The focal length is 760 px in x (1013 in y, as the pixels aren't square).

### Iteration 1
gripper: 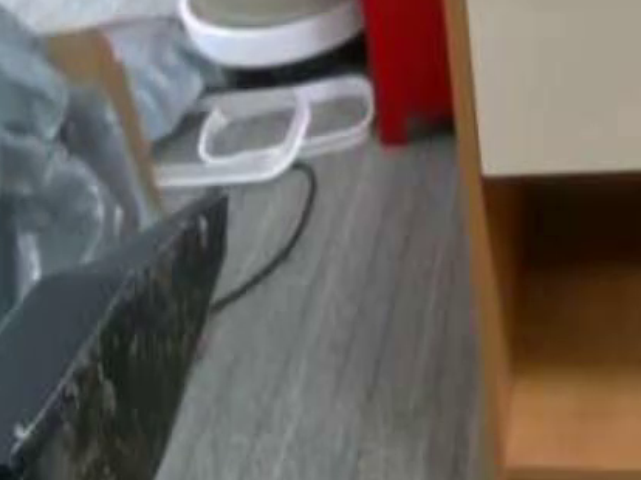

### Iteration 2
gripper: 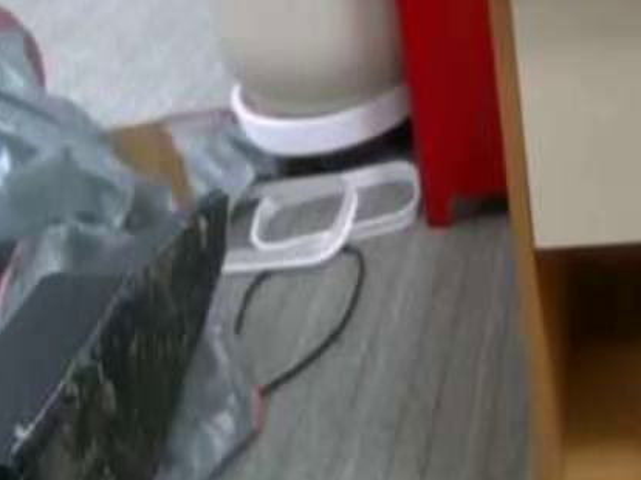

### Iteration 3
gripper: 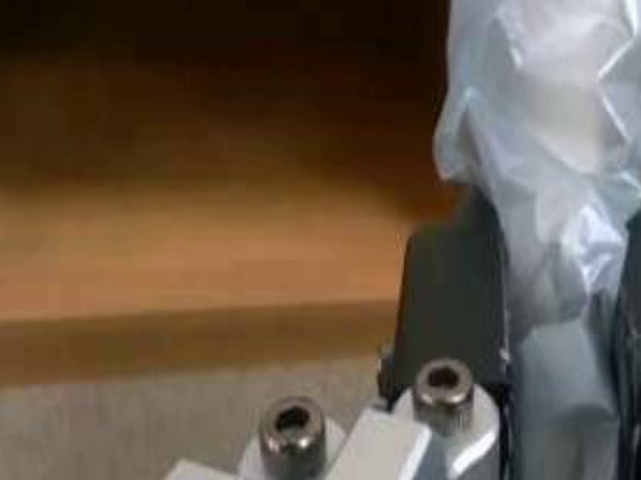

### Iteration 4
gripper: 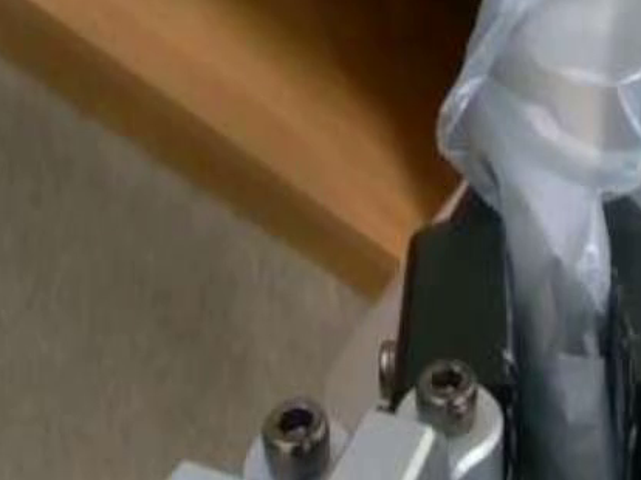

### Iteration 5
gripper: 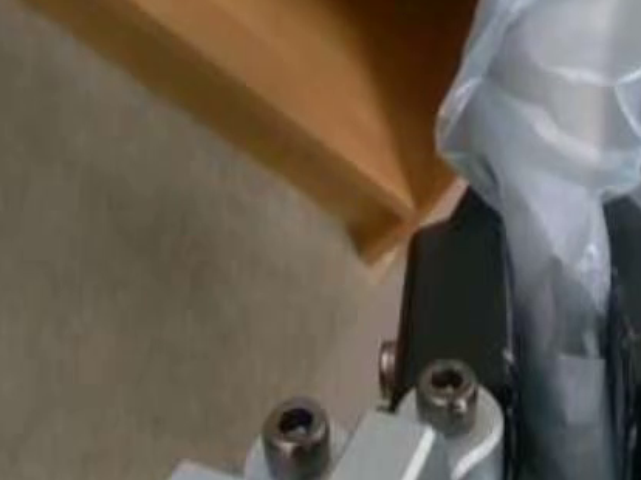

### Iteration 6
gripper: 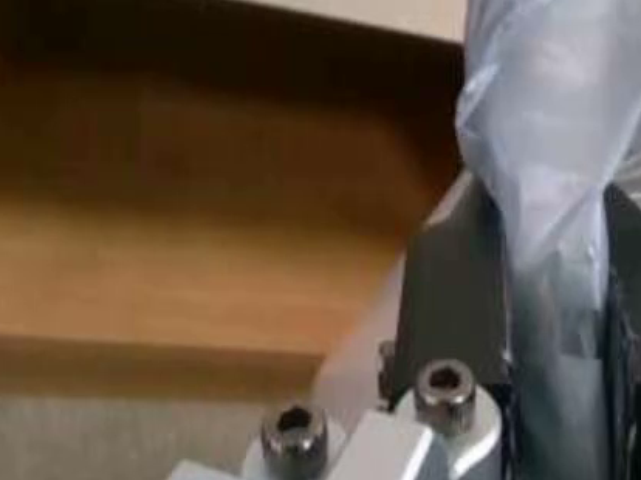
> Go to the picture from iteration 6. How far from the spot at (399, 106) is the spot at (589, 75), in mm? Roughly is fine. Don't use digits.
five hundred eighty-two millimetres
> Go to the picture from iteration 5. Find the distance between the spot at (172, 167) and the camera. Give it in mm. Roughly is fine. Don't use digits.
four hundred ninety-eight millimetres
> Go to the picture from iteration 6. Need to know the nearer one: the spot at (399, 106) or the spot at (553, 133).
the spot at (553, 133)
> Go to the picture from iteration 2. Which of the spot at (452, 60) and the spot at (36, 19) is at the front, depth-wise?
the spot at (452, 60)
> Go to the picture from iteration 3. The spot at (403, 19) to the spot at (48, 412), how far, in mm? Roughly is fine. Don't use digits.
three hundred seventy millimetres
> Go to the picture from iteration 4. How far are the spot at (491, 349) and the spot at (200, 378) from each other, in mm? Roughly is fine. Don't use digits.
three hundred ninety-nine millimetres
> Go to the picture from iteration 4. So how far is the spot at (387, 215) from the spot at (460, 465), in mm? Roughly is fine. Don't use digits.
four hundred twenty-five millimetres
